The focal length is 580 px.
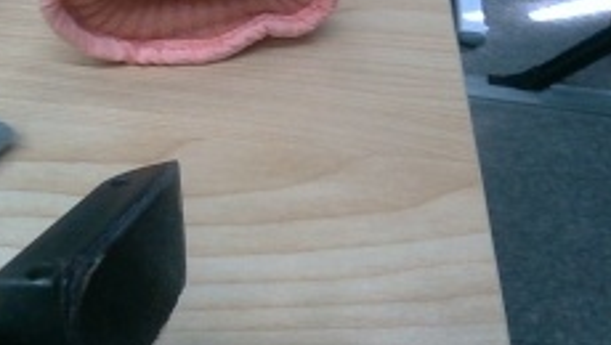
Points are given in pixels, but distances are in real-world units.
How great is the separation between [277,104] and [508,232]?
0.838 metres

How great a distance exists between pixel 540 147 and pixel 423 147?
1.016m

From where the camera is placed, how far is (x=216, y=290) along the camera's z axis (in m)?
0.146

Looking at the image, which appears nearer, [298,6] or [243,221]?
[243,221]

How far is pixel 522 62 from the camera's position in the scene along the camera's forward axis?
4.274 ft

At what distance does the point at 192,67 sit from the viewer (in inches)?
8.45

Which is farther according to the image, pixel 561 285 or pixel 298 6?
pixel 561 285

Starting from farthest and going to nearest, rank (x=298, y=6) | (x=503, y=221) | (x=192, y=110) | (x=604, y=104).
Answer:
(x=604, y=104)
(x=503, y=221)
(x=298, y=6)
(x=192, y=110)

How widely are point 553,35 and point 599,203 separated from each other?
57.0 centimetres

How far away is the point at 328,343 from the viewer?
5.36 inches

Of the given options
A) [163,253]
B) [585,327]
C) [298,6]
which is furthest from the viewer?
[585,327]

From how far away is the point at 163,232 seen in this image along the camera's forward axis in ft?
0.292

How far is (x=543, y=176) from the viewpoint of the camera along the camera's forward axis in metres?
1.051

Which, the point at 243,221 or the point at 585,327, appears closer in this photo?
the point at 243,221

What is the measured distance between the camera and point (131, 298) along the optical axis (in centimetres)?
7.7

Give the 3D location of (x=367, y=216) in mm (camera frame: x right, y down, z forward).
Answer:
(18, 13, 165)

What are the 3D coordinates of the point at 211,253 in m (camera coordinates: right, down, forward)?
(-0.024, 0.021, 0.154)

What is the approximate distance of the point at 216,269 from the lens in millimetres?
151

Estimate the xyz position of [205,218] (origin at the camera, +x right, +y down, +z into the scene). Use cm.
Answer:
(-2.7, 1.3, 16.3)

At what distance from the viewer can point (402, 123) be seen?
0.196m

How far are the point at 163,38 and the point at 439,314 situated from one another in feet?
0.451

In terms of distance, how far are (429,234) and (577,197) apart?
97.0 centimetres

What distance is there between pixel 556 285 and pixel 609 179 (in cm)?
30.5
